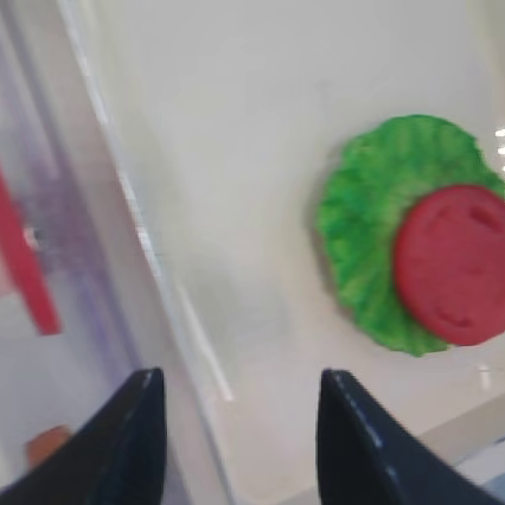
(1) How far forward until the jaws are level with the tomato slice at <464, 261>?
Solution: 16.8 cm
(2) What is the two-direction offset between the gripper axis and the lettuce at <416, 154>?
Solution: 9.1 cm right; 1.1 cm up
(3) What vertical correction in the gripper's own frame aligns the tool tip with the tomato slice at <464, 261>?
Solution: 3.8 cm down
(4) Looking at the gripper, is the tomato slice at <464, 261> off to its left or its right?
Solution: Right
